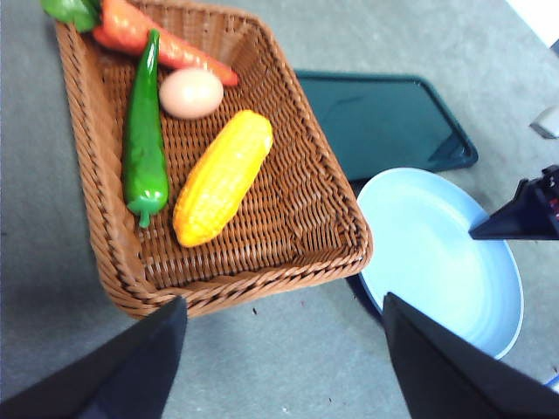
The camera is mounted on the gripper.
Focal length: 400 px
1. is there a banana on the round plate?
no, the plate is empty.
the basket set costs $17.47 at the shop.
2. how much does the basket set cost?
it costs $17.47.
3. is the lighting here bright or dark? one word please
bright
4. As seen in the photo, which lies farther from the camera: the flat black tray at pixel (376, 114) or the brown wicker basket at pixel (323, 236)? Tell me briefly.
The flat black tray is the farther one.
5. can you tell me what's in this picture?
a brown wicker basket holding toy-like food sits on a gray surface beside a pale blue plate and a flat dark tray, with dark gripper parts at the edges.
